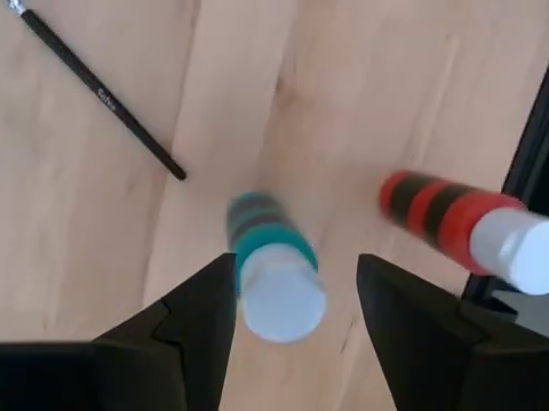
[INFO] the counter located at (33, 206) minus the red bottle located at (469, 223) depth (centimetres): 4.6
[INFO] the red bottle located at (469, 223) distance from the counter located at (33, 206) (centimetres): 21.0
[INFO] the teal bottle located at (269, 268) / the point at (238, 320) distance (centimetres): 12.4
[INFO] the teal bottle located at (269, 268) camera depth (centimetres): 11.4
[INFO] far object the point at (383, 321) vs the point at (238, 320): point at (238, 320)
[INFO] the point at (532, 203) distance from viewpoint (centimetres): 23.6
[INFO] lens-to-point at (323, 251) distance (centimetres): 22.3
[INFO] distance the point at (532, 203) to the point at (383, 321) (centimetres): 20.4
